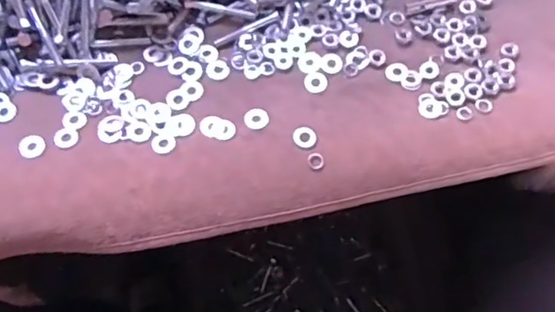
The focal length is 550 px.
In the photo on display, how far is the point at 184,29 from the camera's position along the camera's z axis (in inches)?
17.72

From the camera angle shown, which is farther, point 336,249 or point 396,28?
point 336,249

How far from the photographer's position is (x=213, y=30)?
1.480 feet

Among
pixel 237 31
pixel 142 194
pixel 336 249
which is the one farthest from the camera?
pixel 336 249

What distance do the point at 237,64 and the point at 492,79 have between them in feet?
0.650

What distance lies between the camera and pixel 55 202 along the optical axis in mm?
401

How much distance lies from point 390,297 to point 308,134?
394 millimetres

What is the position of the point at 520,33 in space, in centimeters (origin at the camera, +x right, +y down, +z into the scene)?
(19.5, -9.8, 44.4)

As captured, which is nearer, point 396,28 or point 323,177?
point 323,177

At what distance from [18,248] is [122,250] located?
7.6cm

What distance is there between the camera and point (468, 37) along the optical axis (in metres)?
0.444

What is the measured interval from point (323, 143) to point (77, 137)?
0.604ft

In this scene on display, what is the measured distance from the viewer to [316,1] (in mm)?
452

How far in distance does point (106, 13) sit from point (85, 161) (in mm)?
115

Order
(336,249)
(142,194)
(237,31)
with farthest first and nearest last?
(336,249)
(237,31)
(142,194)

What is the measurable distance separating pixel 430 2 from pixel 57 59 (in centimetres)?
29.8

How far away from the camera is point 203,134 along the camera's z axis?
414mm

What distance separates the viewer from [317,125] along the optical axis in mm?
417

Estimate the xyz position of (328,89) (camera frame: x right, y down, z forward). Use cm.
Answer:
(4.0, -5.2, 43.1)

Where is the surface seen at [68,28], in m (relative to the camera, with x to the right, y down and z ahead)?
(-0.162, -0.098, 0.438)

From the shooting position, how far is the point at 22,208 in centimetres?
40.1

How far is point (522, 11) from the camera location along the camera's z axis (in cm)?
45.1

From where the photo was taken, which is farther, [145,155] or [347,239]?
[347,239]
